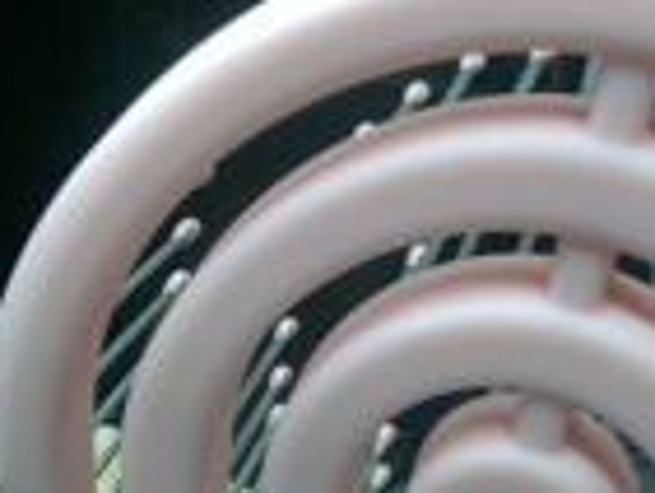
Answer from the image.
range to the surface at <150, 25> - 136.6 centimetres
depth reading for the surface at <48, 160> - 145.5 centimetres
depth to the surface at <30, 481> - 7.4 centimetres
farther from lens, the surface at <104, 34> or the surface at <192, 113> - the surface at <104, 34>
